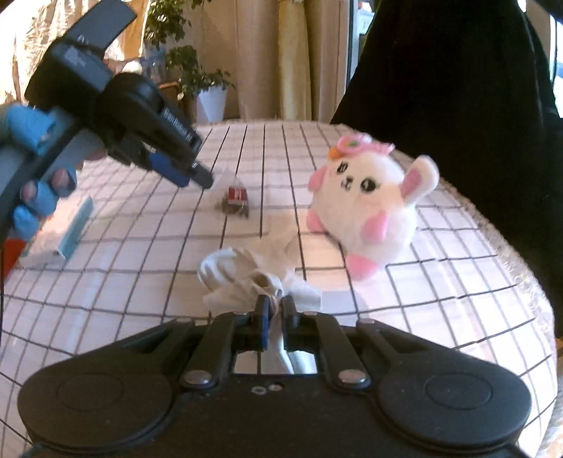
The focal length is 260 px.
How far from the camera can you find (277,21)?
1.16 metres

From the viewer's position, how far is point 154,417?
3.9cm

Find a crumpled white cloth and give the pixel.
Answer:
[243, 278]

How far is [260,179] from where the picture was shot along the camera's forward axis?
0.35 metres

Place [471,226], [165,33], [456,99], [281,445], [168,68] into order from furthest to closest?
1. [168,68]
2. [165,33]
3. [456,99]
4. [471,226]
5. [281,445]

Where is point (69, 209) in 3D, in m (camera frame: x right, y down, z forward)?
(-0.292, -0.043, 0.281)

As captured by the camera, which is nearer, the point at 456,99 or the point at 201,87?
the point at 456,99

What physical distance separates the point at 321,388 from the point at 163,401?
36mm

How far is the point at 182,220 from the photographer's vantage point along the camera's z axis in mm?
287

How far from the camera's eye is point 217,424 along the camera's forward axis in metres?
0.04

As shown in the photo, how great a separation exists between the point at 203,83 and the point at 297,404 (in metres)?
1.77

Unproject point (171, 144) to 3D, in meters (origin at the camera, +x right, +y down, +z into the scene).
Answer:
(-0.068, -0.063, 0.152)

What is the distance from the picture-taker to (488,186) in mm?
297

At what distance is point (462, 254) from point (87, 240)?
17.50 inches

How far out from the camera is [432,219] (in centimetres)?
28.4

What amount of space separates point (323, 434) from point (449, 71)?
0.54 meters

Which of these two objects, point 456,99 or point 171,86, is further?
point 171,86

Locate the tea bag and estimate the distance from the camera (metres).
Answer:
[234, 203], 0.291 metres

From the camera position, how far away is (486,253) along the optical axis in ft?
0.78
